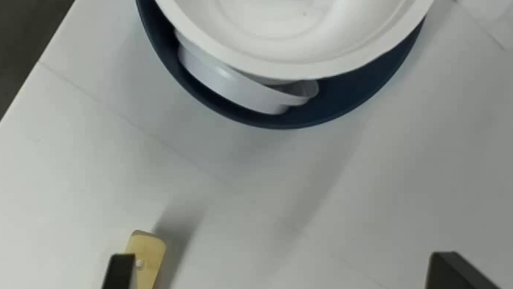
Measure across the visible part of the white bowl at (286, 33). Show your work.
Actual span ≈ 13.8 cm
Opposite edges: (159, 6), (429, 6)
Span in pixels = 429 - 159 = 270 px
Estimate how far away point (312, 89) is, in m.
0.331
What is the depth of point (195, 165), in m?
0.376
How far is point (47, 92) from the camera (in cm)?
34.6
